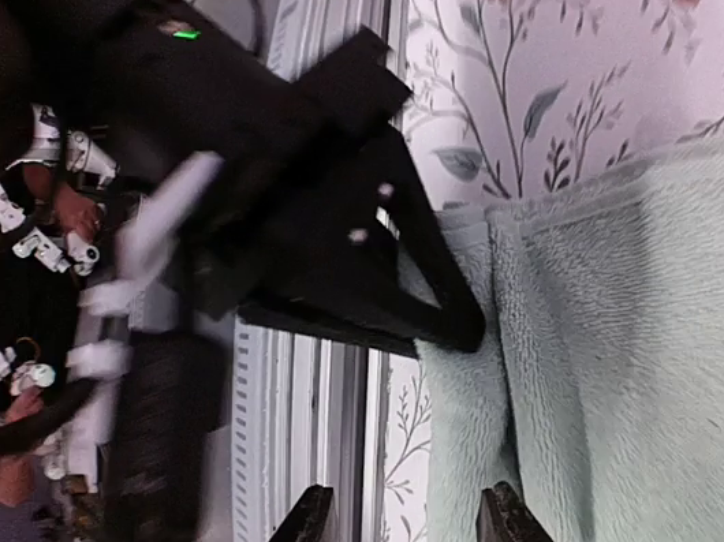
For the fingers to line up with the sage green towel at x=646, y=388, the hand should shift 8.5 centimetres right.
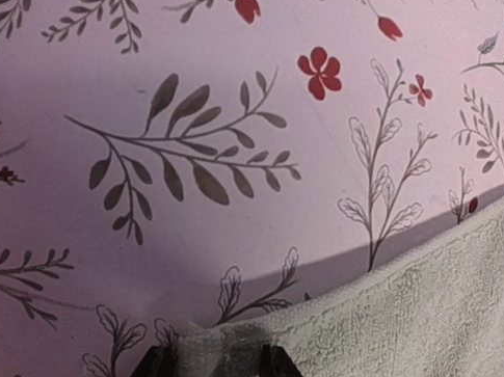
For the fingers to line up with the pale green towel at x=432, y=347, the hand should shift 8.7 centimetres right.
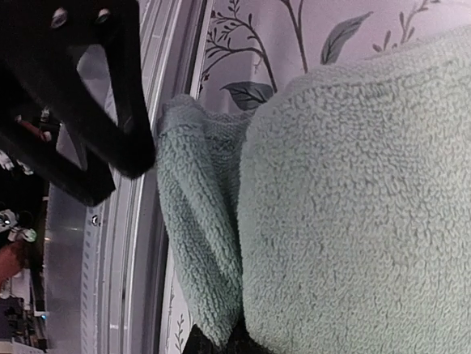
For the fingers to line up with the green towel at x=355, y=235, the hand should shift 3.5 centimetres right.
